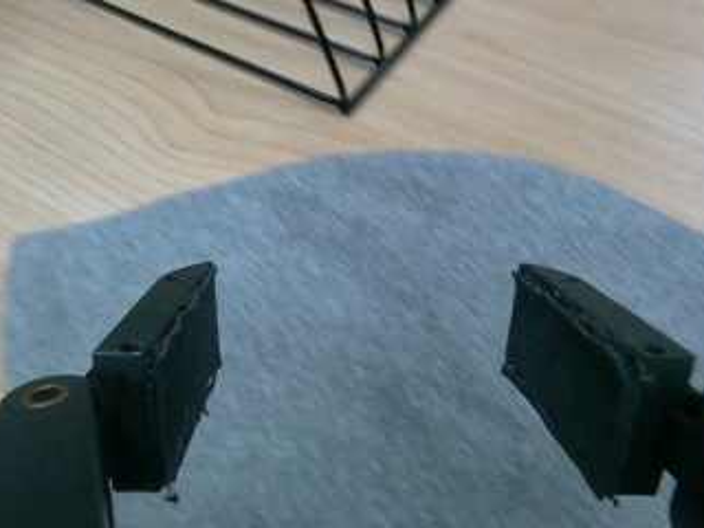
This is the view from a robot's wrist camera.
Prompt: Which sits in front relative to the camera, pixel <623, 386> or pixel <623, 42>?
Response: pixel <623, 386>

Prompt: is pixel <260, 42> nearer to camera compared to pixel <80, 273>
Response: no

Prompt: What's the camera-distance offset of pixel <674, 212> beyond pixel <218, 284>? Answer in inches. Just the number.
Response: 1.2

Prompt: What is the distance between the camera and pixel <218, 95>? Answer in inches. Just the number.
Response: 8.2

